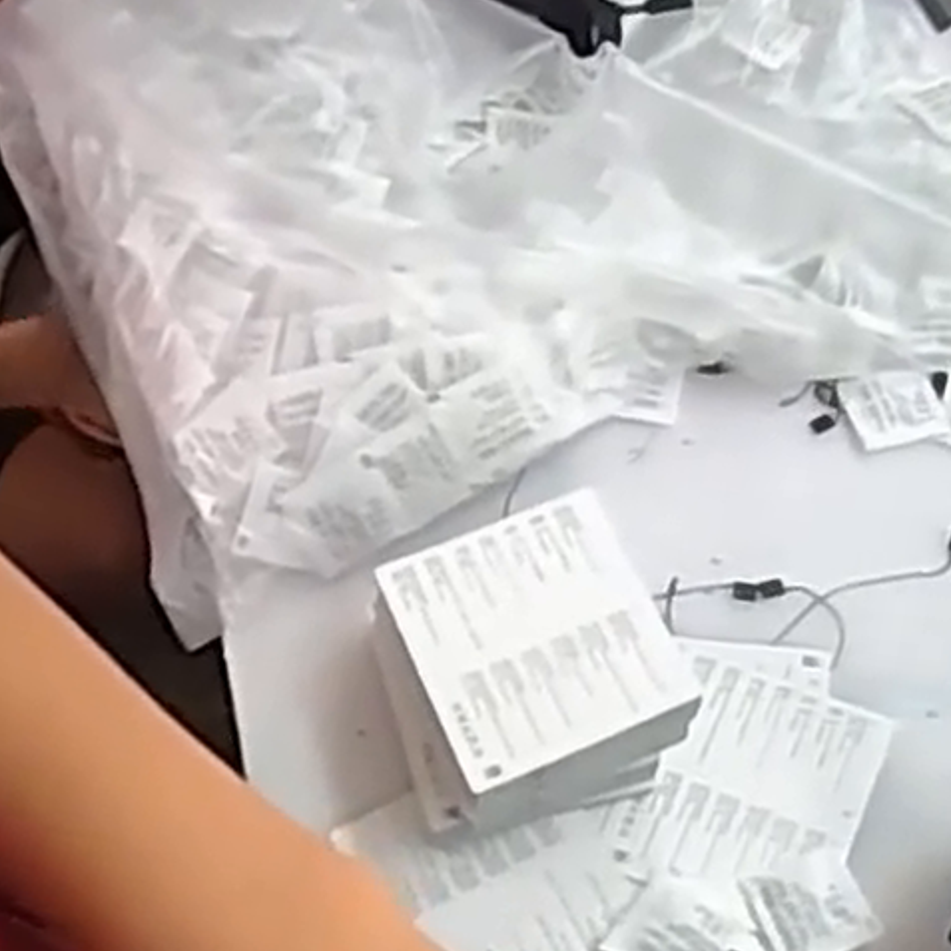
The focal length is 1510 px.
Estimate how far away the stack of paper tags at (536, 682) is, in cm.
57.2
